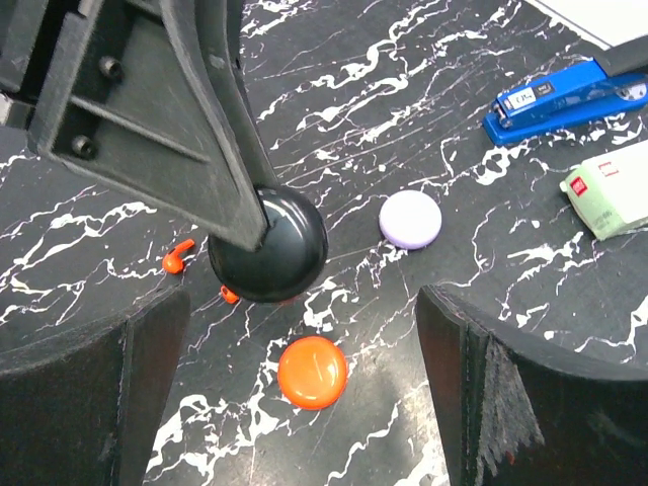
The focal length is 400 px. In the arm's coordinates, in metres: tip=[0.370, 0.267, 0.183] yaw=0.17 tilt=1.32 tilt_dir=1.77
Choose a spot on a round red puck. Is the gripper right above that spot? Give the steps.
Round red puck: at (312, 372)
Where the gripper would land: (306, 299)
Error right in the image ≈ -0.013 m
Error up in the image ≈ -0.009 m
Image right, in the arm's axes = (cos(yaw), sin(yaw)) = (cos(0.17), sin(0.17)) = (0.986, 0.169)
Image up, in the arm's axes = (-sin(yaw), cos(yaw)) = (-0.169, 0.986)
Move = error right * image right + error up * image up = -0.013 * (0.986, 0.169) + (-0.009) * (-0.169, 0.986) = (-0.011, -0.011) m
New position = tip + move = (0.370, 0.267) + (-0.011, -0.011) = (0.359, 0.256) m
Distance to move = sqrt((-0.011)^2 + (-0.011)^2) = 0.016 m
Lined up (within 0.02 m)? 0.016 < 0.02, so yes
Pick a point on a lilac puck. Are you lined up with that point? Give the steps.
Lilac puck: at (410, 219)
Where the gripper would land: (306, 299)
Error right in the image ≈ 0.065 m
Error up in the image ≈ 0.105 m
Image right, in the arm's axes = (cos(yaw), sin(yaw)) = (cos(0.17), sin(0.17)) = (0.986, 0.169)
Image up, in the arm's axes = (-sin(yaw), cos(yaw)) = (-0.169, 0.986)
Move = error right * image right + error up * image up = 0.065 * (0.986, 0.169) + 0.105 * (-0.169, 0.986) = (0.046, 0.115) m
New position = tip + move = (0.370, 0.267) + (0.046, 0.115) = (0.416, 0.382) m
Distance to move = sqrt(0.046^2 + 0.115^2) = 0.124 m
Lined up (within 0.02 m)? 0.124 >= 0.02, so no
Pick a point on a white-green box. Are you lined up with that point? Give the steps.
White-green box: at (608, 186)
Where the gripper would land: (306, 299)
Error right in the image ≈ 0.208 m
Error up in the image ≈ 0.113 m
Image right, in the arm's axes = (cos(yaw), sin(yaw)) = (cos(0.17), sin(0.17)) = (0.986, 0.169)
Image up, in the arm's axes = (-sin(yaw), cos(yaw)) = (-0.169, 0.986)
Move = error right * image right + error up * image up = 0.208 * (0.986, 0.169) + 0.113 * (-0.169, 0.986) = (0.186, 0.147) m
New position = tip + move = (0.370, 0.267) + (0.186, 0.147) = (0.556, 0.414) m
Distance to move = sqrt(0.186^2 + 0.147^2) = 0.237 m
Lined up (within 0.02 m)? 0.237 >= 0.02, so no
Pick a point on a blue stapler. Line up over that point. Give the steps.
Blue stapler: at (567, 96)
Where the gripper would land: (306, 299)
Error right in the image ≈ 0.201 m
Error up in the image ≈ 0.201 m
Image right, in the arm's axes = (cos(yaw), sin(yaw)) = (cos(0.17), sin(0.17)) = (0.986, 0.169)
Image up, in the arm's axes = (-sin(yaw), cos(yaw)) = (-0.169, 0.986)
Move = error right * image right + error up * image up = 0.201 * (0.986, 0.169) + 0.201 * (-0.169, 0.986) = (0.164, 0.232) m
New position = tip + move = (0.370, 0.267) + (0.164, 0.232) = (0.534, 0.499) m
Distance to move = sqrt(0.164^2 + 0.232^2) = 0.284 m
Already lined up (within 0.02 m)? 0.284 >= 0.02, so no
